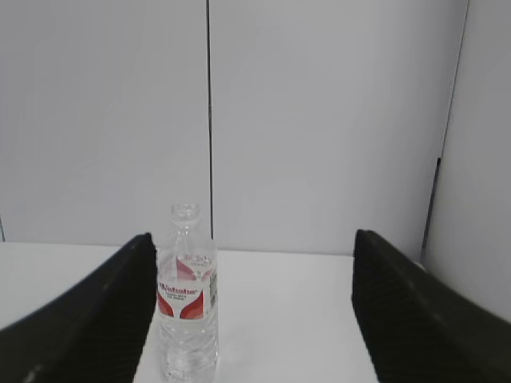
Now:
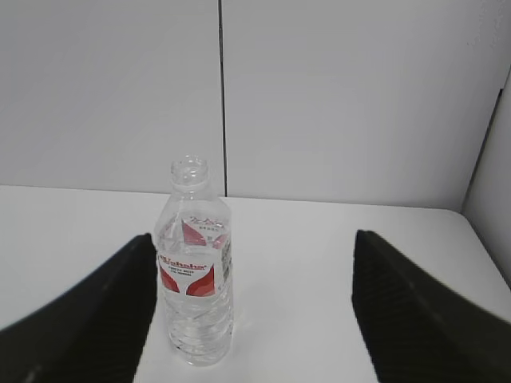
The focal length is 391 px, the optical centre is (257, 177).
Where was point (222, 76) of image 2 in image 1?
[210, 145]
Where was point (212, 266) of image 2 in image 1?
[202, 291]
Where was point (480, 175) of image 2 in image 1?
[432, 227]
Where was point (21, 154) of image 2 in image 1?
[29, 214]
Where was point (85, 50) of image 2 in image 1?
[96, 124]
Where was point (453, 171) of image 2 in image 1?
[409, 224]
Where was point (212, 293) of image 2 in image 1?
[201, 316]
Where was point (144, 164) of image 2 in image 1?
[139, 222]
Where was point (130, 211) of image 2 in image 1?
hidden
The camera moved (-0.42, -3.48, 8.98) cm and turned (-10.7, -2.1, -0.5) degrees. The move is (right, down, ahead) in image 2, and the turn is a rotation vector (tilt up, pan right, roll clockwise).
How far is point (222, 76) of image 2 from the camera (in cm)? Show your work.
Match in image 1: (210, 145)
Lens distortion: small
Without the rotation = (210, 145) rotated by (10.7, 2.1, 0.5) degrees = (224, 69)
Shift in y = 69 - 76 = -7 px, too small to triangulate
Estimated depth ≈ 55.9 cm
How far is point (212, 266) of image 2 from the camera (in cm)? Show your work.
Match in image 1: (202, 291)
Lens distortion: small
Without the rotation = (202, 291) rotated by (10.7, 2.1, 0.5) degrees = (218, 214)
Shift in y = 214 - 266 = -52 px
Pixels from centre = 214 - 177 = 37 px
Depth = (focal length * move down - pixels from centre * move ahead) / shift = (391 * (-3.48) - 37 * 8.98) / (-52) = (-1360.68 - 332.26) / (-52) = -1692.94 / (-52) = 32.6 cm
